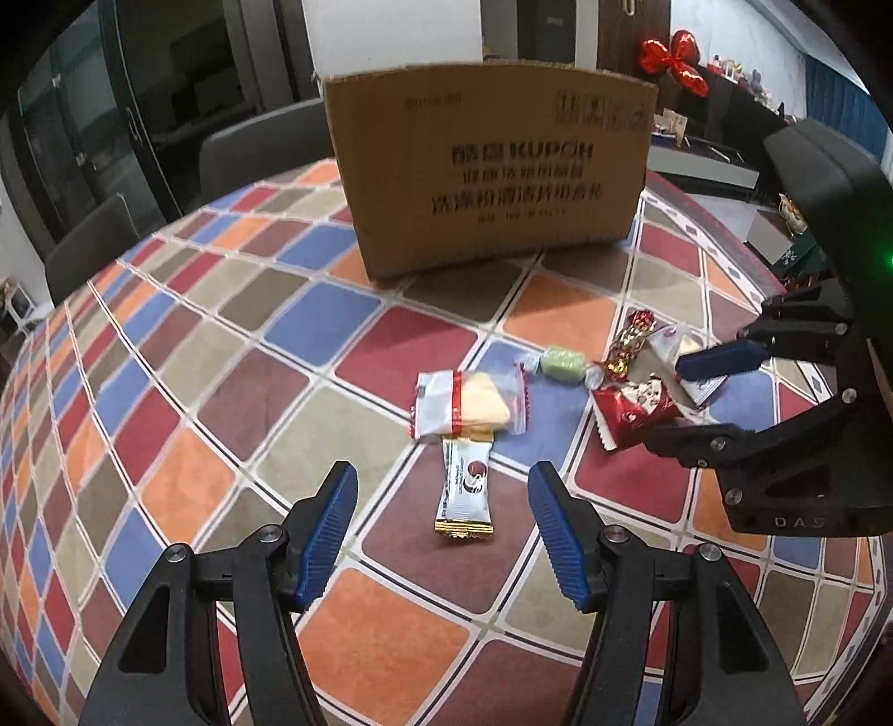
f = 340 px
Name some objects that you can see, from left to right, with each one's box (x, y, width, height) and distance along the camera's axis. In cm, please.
1. black chair: [199, 99, 135, 103]; 45.1 cm
2. brown cardboard box: [324, 63, 333, 216]; 17.8 cm
3. red white snack packet: [410, 365, 118, 75]; 17.8 cm
4. white gold candy packet: [434, 434, 59, 104]; 14.2 cm
5. green wrapped candy: [539, 346, 49, 38]; 18.5 cm
6. red candy wrapper: [592, 378, 89, 73]; 15.7 cm
7. red candy wrapper: [604, 310, 51, 71]; 18.1 cm

